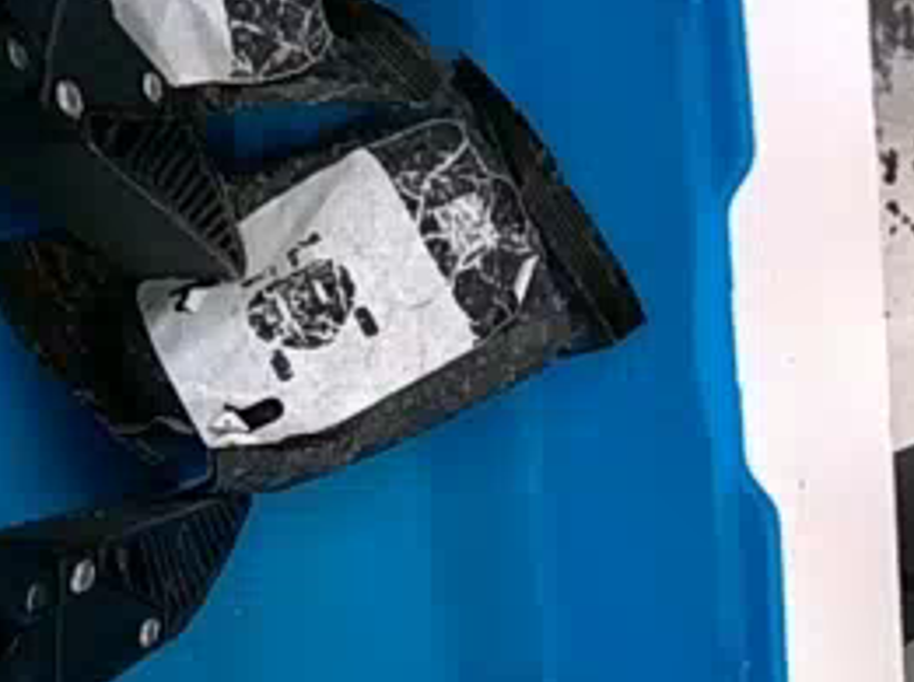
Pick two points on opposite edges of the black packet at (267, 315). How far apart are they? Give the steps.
True size ≈ 12.6 cm
Opposite edges: (76, 390), (575, 197)
Apparent size = √((575 - 76)² + (390 - 197)²) = 535 px
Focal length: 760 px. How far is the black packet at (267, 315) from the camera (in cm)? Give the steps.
Depth = focal length × true size / apparent size = 760 × 12.6 / 535 = 17.9 cm
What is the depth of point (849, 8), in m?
0.328
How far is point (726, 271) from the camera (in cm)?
19.2
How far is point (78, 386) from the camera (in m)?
0.168
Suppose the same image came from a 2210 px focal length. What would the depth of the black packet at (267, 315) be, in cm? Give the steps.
Depth = focal length × true size / apparent size = 2210 × 12.6 / 535 = 52.0 cm
